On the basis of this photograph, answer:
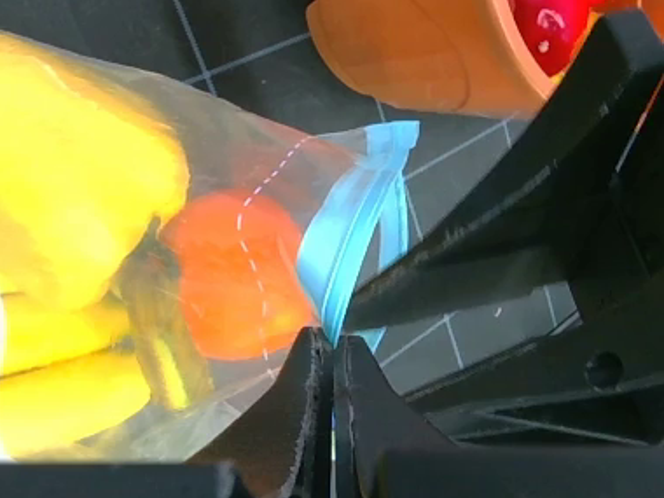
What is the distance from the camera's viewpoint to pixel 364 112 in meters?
0.436

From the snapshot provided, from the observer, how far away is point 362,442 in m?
0.084

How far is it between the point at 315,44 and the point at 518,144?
0.247m

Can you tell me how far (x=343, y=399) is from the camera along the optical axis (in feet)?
0.342

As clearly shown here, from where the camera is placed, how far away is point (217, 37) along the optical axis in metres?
0.377

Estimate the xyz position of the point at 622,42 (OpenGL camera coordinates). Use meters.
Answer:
(0.066, 0.047, -0.154)

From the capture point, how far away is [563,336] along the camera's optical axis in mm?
160

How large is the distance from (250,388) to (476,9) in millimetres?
174

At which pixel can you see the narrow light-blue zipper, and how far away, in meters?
(355, 226), 0.145 meters

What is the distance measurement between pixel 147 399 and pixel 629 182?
19.2cm

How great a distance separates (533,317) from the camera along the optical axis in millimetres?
549

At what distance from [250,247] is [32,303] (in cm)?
8.3

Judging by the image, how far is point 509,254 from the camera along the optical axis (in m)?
0.202

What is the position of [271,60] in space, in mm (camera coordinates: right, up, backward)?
(-35, 108, -397)

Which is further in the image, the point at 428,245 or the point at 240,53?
the point at 240,53

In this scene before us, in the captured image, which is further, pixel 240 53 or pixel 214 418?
pixel 240 53

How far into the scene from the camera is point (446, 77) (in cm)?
32.8

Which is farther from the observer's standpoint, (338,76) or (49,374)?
(338,76)
